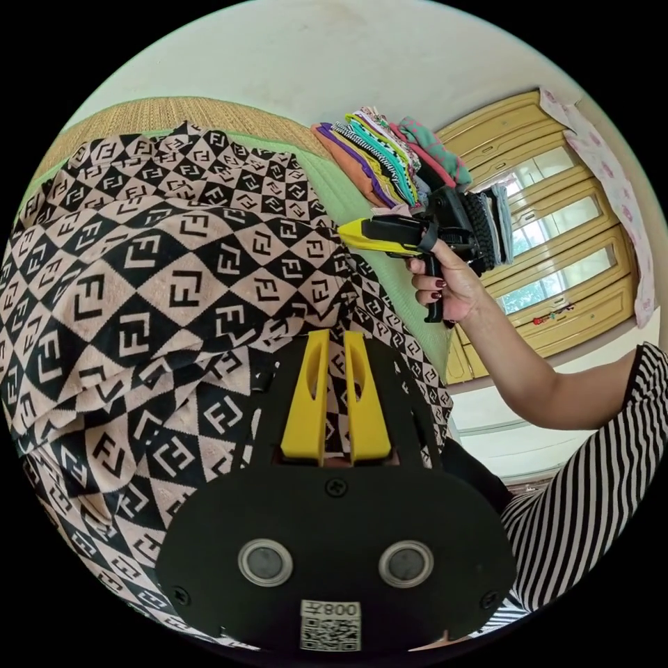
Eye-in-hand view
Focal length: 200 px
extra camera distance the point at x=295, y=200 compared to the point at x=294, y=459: 17.5 centimeters.
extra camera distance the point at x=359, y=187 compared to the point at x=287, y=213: 23.6 centimeters.
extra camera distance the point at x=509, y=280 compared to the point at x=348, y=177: 45.2 centimeters.
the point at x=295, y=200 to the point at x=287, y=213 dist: 3.9 centimeters.
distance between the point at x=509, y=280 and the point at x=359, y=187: 110.3 centimeters.
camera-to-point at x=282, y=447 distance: 6.4 centimeters.
